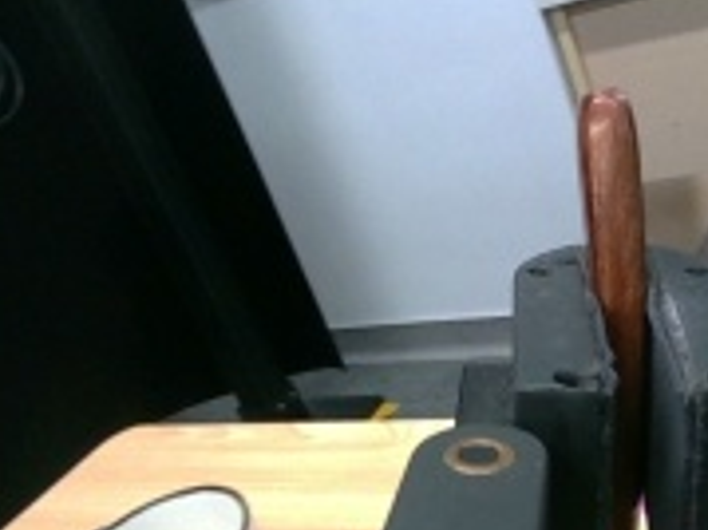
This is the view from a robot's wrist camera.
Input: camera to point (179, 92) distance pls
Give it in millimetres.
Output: 1650 millimetres
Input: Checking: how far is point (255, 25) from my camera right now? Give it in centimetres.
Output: 176.8 centimetres
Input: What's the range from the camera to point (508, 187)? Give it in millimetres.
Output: 1646 millimetres
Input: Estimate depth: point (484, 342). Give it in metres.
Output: 1.850 metres
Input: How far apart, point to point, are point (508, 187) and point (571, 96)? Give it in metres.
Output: 0.239 metres
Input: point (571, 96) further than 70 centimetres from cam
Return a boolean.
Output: true
